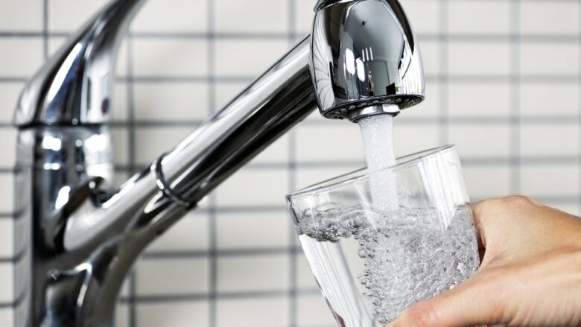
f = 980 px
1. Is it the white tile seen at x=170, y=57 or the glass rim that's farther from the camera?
the white tile
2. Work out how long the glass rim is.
7.8 cm
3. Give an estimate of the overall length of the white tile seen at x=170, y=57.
4.8 cm
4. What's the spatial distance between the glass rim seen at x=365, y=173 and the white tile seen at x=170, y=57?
25.2 cm
